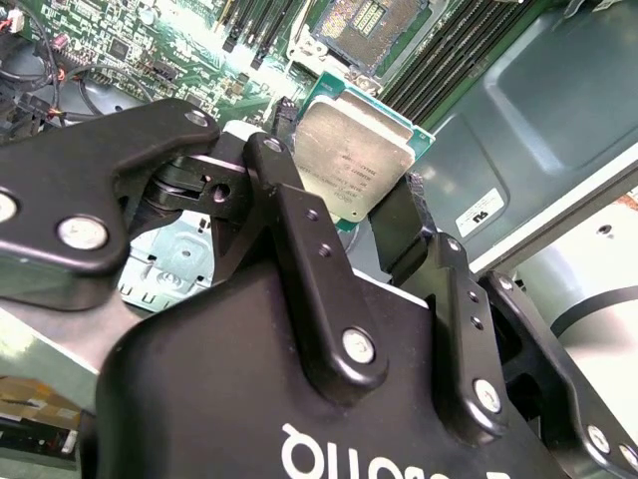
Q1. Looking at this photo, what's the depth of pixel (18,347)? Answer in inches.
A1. 2.4 in

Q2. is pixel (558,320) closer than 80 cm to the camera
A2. yes

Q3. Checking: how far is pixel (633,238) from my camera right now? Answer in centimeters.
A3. 36.1 cm

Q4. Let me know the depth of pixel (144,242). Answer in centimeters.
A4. 29.7 cm

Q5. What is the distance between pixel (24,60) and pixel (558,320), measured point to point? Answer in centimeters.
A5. 47.5 cm

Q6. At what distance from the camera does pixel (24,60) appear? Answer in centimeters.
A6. 27.9 cm

